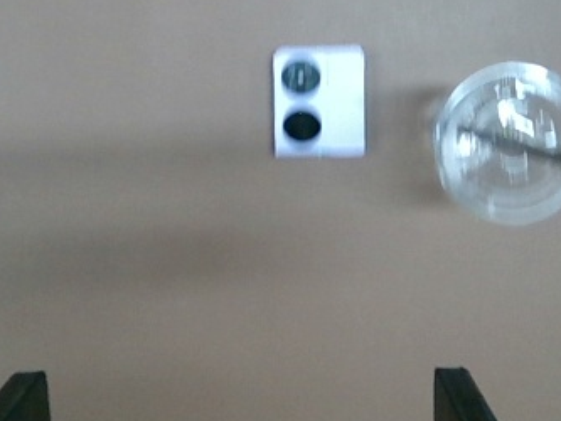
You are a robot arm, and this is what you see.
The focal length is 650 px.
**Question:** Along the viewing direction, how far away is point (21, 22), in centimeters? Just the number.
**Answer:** 52.9

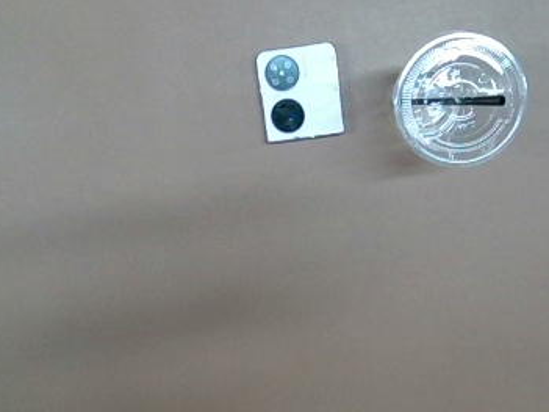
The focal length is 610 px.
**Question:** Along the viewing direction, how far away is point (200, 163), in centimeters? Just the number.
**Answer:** 60.4

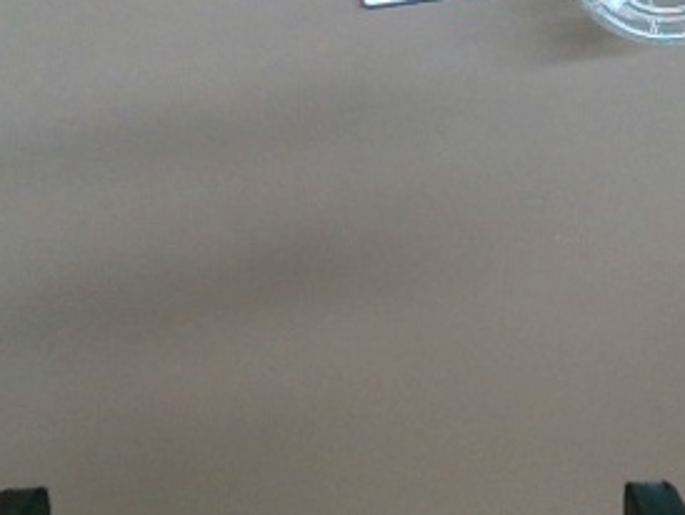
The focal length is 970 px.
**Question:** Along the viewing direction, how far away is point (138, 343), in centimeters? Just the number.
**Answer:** 66.7

